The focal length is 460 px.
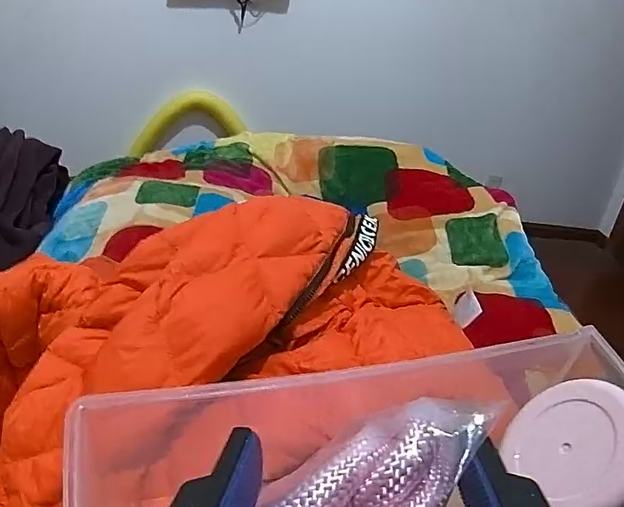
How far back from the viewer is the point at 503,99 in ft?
5.82

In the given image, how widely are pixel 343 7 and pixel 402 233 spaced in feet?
3.66

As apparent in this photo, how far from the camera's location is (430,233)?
0.73 metres

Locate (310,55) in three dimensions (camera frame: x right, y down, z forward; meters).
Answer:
(-0.019, -0.720, 1.554)

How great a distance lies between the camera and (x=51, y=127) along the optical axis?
144.9 cm

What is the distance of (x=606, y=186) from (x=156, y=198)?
2.34 meters

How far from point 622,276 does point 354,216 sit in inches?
86.04

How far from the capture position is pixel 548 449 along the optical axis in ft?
0.45

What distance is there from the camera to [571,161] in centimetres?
200.5

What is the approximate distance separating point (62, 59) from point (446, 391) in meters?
1.67

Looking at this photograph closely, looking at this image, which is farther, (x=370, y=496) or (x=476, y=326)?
(x=476, y=326)

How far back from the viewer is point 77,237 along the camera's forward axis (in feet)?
2.14

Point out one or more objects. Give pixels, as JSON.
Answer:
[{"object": "bagged pink rope", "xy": [361, 504]}]

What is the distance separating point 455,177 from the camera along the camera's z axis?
0.86 m

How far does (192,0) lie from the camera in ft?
4.46

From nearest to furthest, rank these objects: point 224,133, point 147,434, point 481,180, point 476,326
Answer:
point 147,434
point 476,326
point 224,133
point 481,180

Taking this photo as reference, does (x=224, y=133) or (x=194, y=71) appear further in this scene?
(x=224, y=133)

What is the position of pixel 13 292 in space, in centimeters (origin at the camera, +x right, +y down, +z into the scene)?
(-23.1, 2.1, 29.8)
